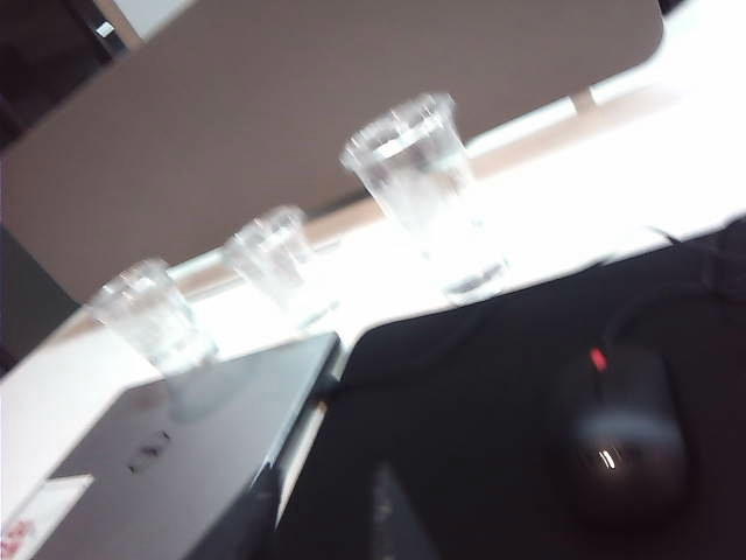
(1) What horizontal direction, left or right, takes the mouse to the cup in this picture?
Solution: Left.
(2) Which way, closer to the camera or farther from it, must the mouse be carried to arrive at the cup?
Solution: Farther.
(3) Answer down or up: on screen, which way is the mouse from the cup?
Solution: Down.
